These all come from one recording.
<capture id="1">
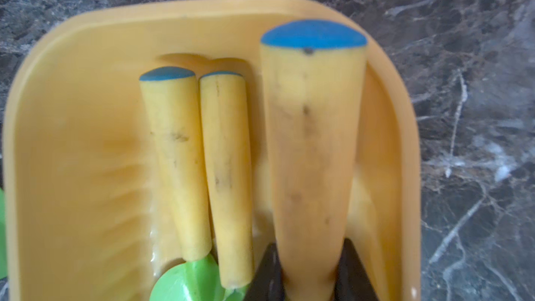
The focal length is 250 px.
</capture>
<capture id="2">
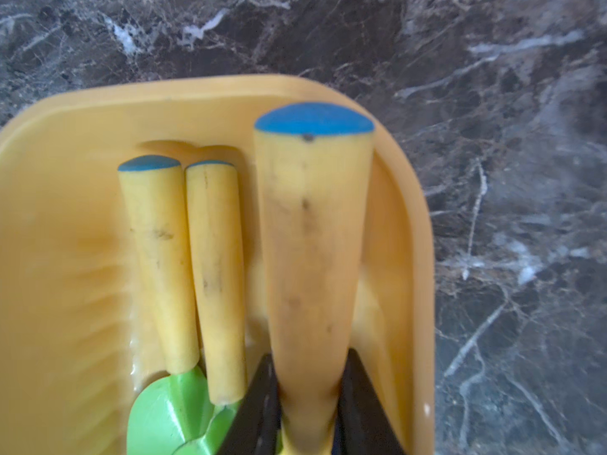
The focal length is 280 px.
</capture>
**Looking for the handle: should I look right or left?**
left

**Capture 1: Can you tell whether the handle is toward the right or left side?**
left

